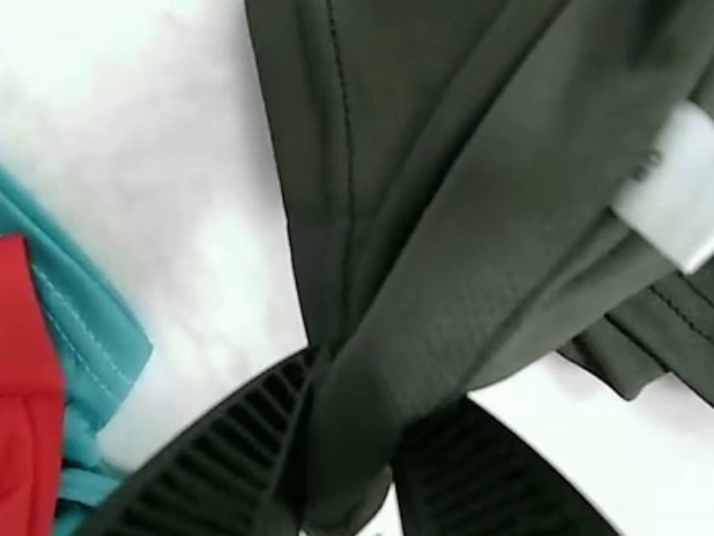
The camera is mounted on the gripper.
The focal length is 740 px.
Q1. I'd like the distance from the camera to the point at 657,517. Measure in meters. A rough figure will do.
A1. 0.21 meters

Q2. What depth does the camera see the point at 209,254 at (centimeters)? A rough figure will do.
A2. 18 centimeters

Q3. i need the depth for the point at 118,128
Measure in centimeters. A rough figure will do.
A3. 17 centimeters

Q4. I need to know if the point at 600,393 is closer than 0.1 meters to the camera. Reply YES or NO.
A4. NO

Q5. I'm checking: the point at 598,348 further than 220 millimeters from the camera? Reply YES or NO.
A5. NO

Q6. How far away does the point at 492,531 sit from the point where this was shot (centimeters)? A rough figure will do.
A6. 9 centimeters

